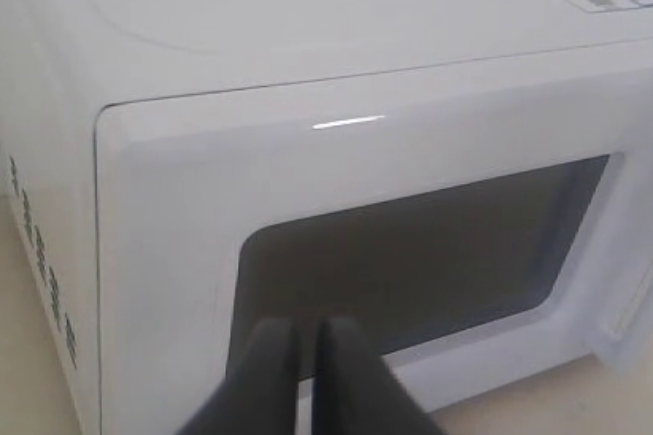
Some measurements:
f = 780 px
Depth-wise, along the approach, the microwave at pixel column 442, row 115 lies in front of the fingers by 21.4cm.
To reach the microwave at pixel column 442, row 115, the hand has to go right.
